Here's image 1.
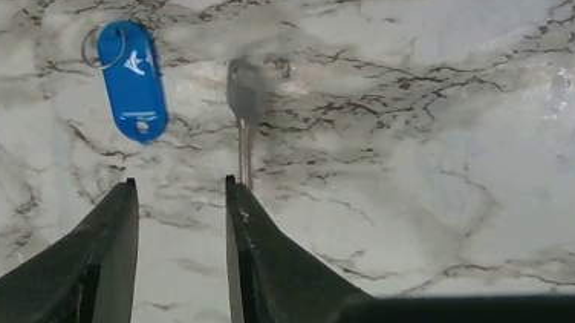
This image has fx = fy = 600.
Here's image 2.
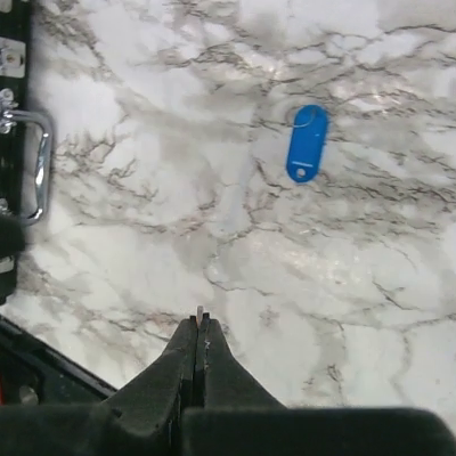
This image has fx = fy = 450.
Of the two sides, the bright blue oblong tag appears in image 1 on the left.
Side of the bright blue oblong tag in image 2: right.
